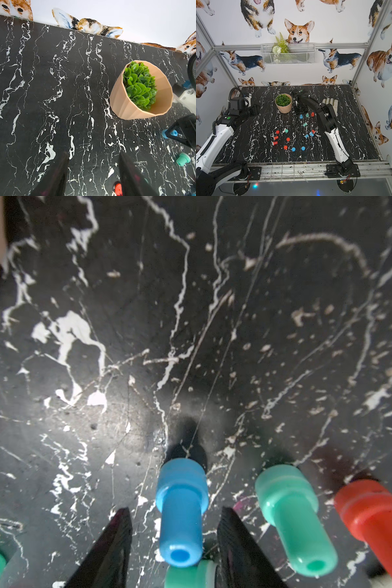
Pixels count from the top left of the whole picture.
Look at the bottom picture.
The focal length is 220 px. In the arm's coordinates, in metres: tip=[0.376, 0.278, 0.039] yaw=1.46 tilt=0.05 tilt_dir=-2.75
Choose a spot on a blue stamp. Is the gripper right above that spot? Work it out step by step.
Blue stamp: at (179, 518)
Where the gripper would land: (178, 519)
Offset right in the image ≈ 0.000 m
Offset up in the image ≈ 0.007 m
Image right, in the arm's axes = (cos(yaw), sin(yaw)) = (cos(1.46), sin(1.46)) = (0.111, 0.994)
Image up, in the arm's axes = (-sin(yaw), cos(yaw)) = (-0.994, 0.111)
Move = offset right × image right + offset up × image up = 0.000 × (0.111, 0.994) + 0.007 × (-0.994, 0.111) = (-0.007, 0.001) m
Target = tip + move = (0.376, 0.278) + (-0.007, 0.001) = (0.369, 0.279) m
Length of the move = √((-0.007)² + 0.001²) = 0.007 m
Lined up (within 0.02 m)? 0.007 < 0.02, so yes
